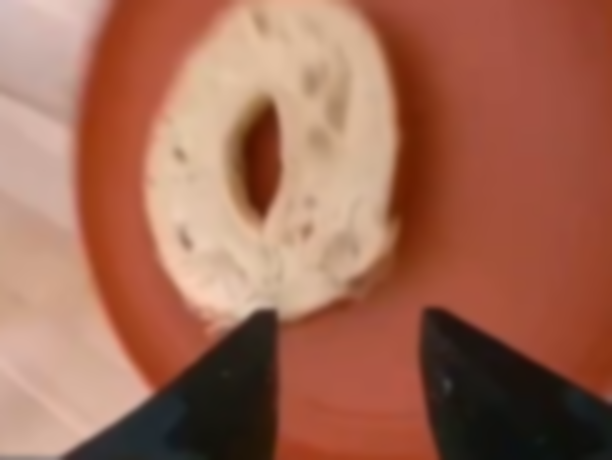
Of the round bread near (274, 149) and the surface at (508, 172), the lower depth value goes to the surface at (508, 172).
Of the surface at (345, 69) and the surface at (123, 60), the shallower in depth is the surface at (345, 69).
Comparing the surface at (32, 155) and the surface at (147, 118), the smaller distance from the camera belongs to the surface at (147, 118).
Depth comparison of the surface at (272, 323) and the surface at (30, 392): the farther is the surface at (30, 392).
